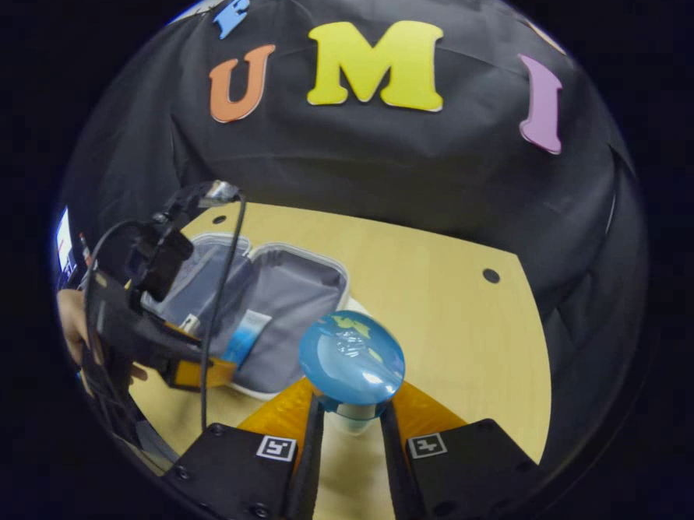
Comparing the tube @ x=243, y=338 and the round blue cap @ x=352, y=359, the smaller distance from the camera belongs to the round blue cap.
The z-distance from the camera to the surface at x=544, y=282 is 651 mm.
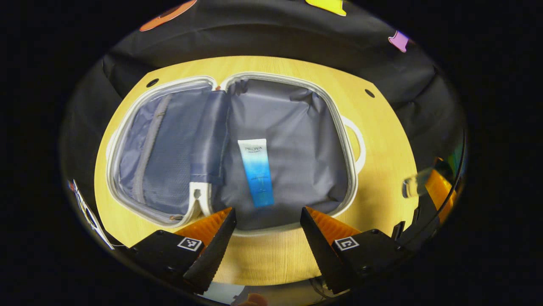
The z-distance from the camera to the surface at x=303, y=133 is 245 mm.
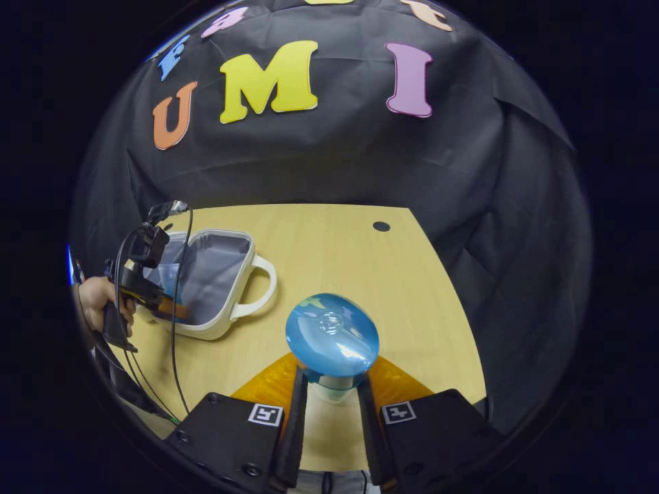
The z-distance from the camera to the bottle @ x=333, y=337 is 79 mm.
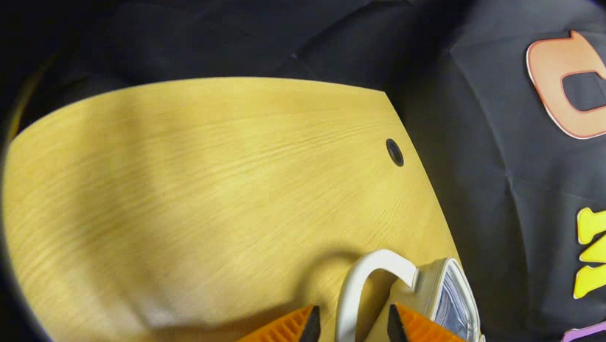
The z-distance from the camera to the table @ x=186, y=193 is 130 mm.
